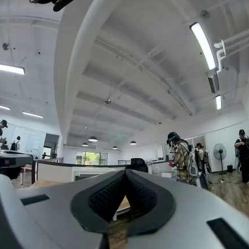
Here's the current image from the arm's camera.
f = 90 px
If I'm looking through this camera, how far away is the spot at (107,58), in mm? Its depth is about 1981 millimetres.
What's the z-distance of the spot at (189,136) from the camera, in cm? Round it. It's about 403 centimetres away.
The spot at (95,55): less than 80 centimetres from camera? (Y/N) N.
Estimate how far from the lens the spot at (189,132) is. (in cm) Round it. 411 centimetres or so.
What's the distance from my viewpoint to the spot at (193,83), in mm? Depth: 2358 millimetres.
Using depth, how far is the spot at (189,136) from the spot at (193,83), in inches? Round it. The distance is about 116 inches.
